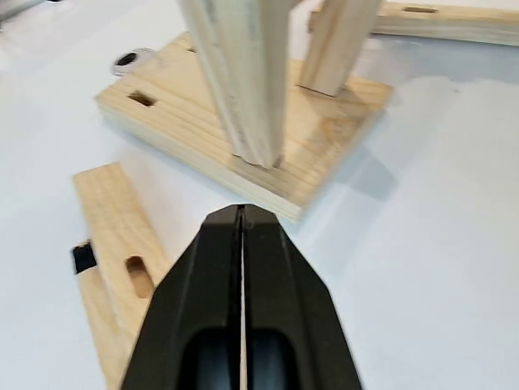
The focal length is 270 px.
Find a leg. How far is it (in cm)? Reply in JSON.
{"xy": [346, 18], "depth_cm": 17.8}
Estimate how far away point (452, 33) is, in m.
0.263
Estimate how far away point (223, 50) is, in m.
0.125
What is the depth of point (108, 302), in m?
0.163
